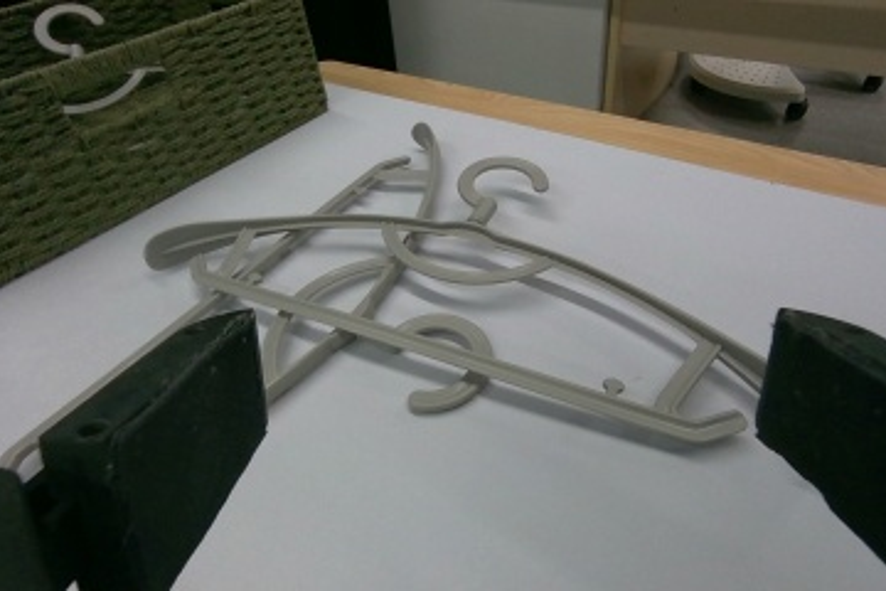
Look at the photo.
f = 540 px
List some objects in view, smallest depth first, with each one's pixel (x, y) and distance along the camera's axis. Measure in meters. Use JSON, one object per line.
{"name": "gray plastic hanger", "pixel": [178, 245], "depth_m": 0.377}
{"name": "office chair", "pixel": [746, 80], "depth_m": 1.654}

